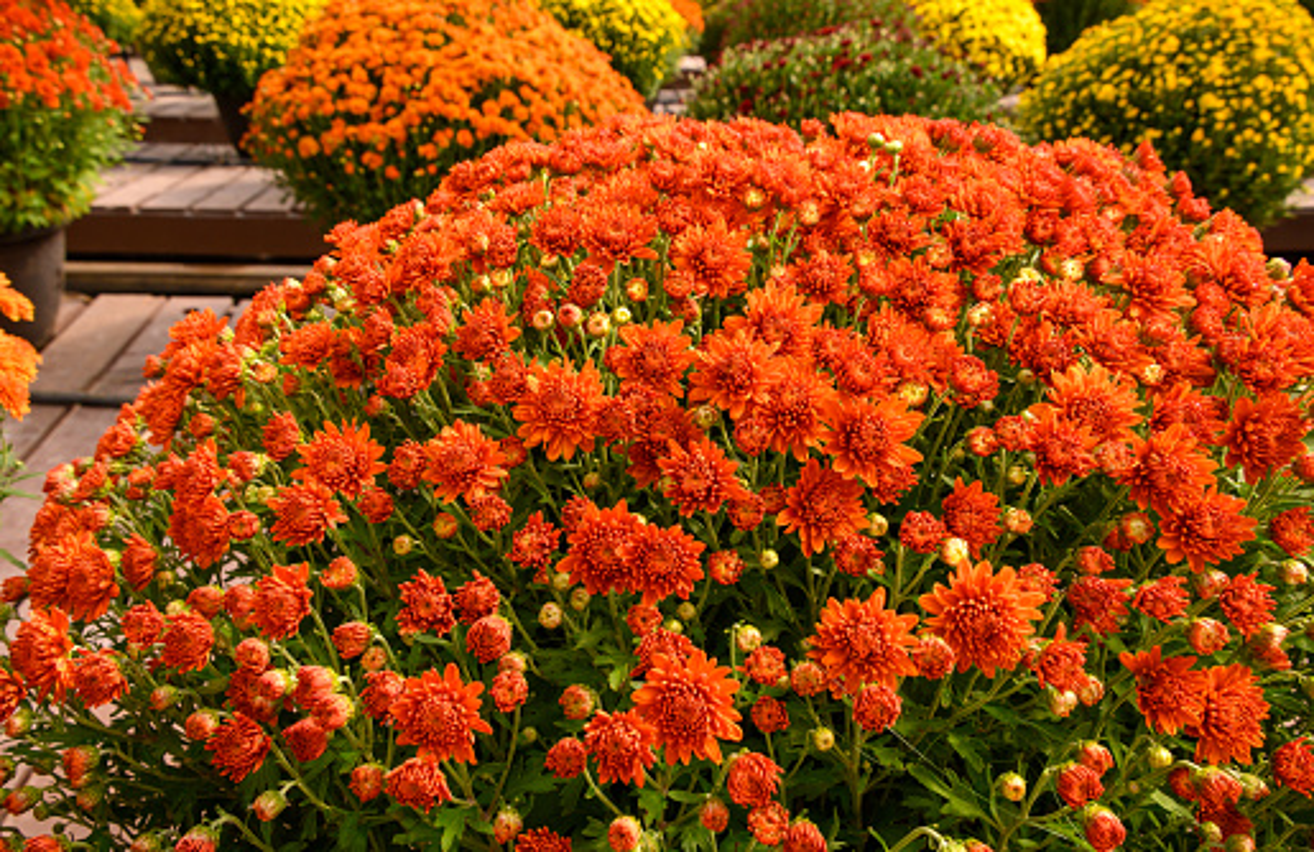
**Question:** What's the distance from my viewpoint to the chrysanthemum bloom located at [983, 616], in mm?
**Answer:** The chrysanthemum bloom located at [983, 616] lies at roughly 515mm from the camera.

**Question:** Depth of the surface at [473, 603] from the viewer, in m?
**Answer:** Relative to the camera, the surface at [473, 603] sits at a depth of 0.532m.

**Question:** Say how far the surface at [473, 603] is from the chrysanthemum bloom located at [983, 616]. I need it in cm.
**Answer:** The surface at [473, 603] and the chrysanthemum bloom located at [983, 616] are 22.3cm apart.

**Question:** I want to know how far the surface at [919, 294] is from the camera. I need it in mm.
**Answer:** Relative to the camera, the surface at [919, 294] sits at a depth of 588mm.

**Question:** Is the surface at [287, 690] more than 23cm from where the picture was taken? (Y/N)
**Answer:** Y

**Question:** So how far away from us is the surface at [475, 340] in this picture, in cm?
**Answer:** The camera sees the surface at [475, 340] at a depth of 58.0cm.

